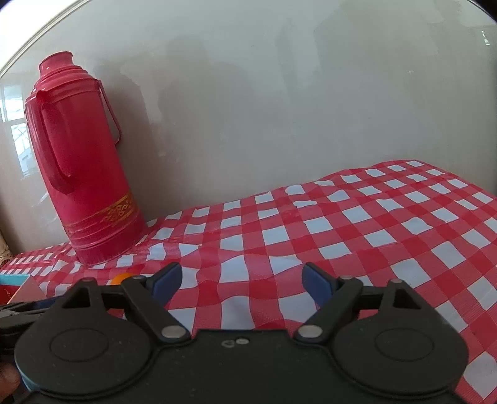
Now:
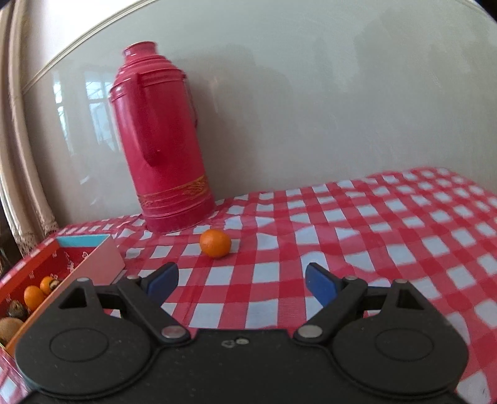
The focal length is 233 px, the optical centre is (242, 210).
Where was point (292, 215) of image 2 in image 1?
[227, 237]
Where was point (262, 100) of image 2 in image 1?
[190, 101]
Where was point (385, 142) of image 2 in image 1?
[341, 136]
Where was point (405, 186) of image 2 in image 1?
[370, 185]
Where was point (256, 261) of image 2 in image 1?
[171, 305]
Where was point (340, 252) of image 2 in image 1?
[275, 292]
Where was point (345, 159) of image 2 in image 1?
[294, 160]
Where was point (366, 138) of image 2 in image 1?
[318, 133]
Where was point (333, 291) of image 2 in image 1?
on the gripper
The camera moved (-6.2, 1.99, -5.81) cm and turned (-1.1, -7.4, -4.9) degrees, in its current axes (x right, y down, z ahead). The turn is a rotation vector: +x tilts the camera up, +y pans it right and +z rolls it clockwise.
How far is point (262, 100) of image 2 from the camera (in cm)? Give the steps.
Same point in image 1: (190, 101)
Lens distortion: too large to triangulate
Depth ≈ 40.8 cm
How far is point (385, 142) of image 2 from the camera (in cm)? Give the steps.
Same point in image 1: (341, 136)
Lens distortion: too large to triangulate
Depth ≈ 40.3 cm
